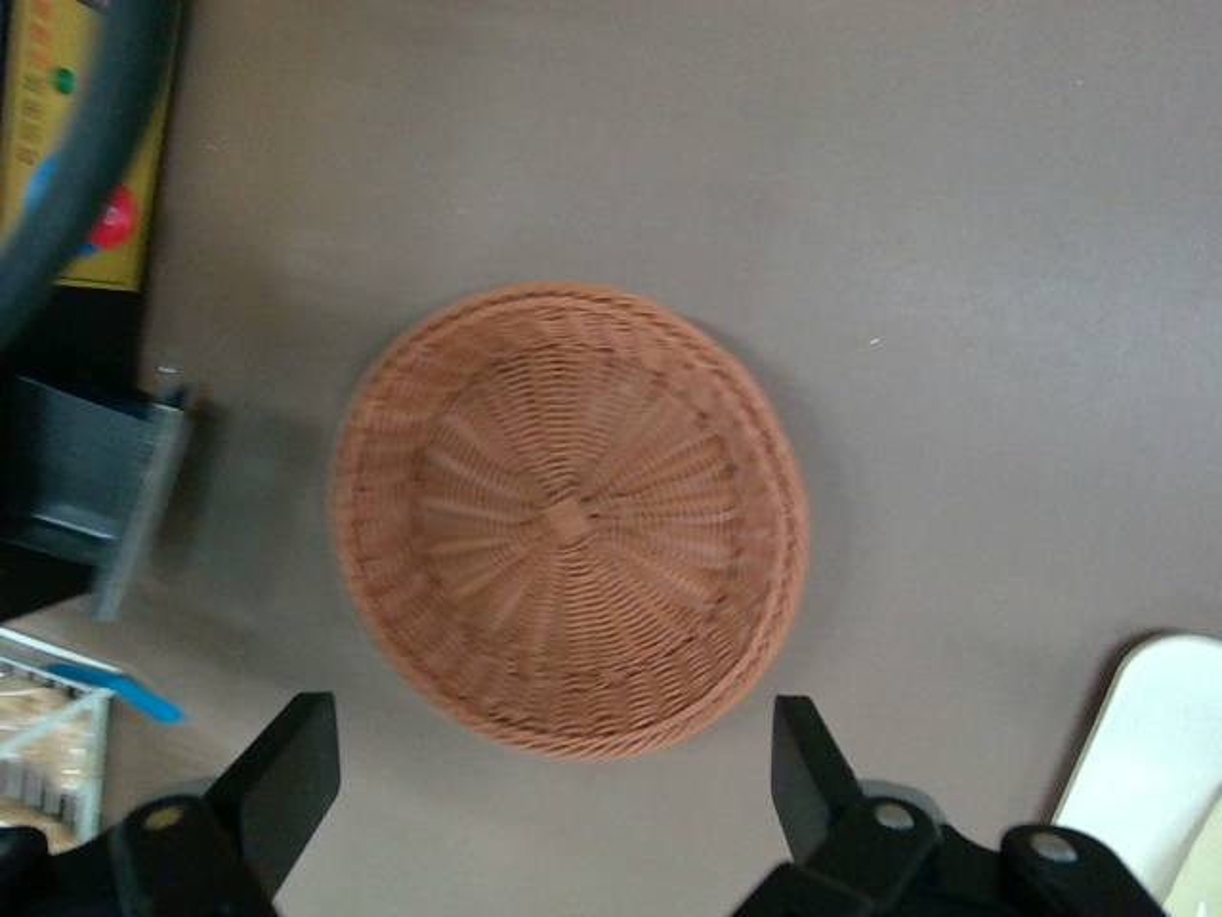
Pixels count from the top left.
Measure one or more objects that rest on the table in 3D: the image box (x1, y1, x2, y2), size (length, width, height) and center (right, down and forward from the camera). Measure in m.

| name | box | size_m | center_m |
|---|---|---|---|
| brown wicker basket | [332, 283, 808, 758] | [0.284, 0.281, 0.057] | [-0.032, 0.040, 0.463] |

